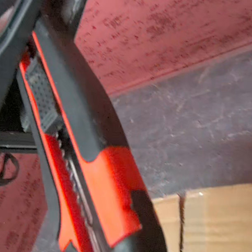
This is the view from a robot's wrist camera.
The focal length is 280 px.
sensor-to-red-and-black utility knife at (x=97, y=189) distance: 80 mm
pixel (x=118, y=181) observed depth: 77 mm
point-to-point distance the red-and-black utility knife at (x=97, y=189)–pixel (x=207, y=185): 390 mm
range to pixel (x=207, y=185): 439 mm
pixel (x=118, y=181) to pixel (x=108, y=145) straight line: 11 mm
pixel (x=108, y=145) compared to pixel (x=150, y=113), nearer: pixel (x=108, y=145)
